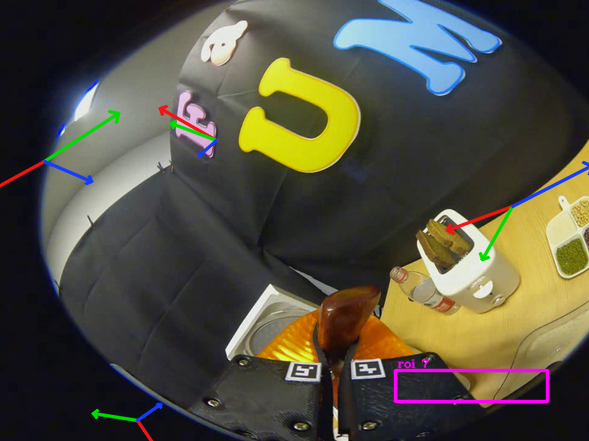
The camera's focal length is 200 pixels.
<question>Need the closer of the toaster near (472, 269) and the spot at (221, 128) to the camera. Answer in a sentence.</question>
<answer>The toaster near (472, 269) is the nearer one.</answer>
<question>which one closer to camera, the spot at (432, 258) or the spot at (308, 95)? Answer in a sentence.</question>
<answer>The spot at (432, 258) is nearer the lens.</answer>
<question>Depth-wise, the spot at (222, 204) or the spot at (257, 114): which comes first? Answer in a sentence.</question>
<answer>It's the spot at (257, 114).</answer>
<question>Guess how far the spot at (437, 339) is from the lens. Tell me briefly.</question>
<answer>Looks like 28.8 centimeters.</answer>
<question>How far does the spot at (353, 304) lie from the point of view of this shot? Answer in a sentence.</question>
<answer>I'd say 7.6 centimeters.</answer>
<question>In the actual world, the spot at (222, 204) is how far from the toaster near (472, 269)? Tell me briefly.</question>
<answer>Roughly 85.9 centimeters.</answer>
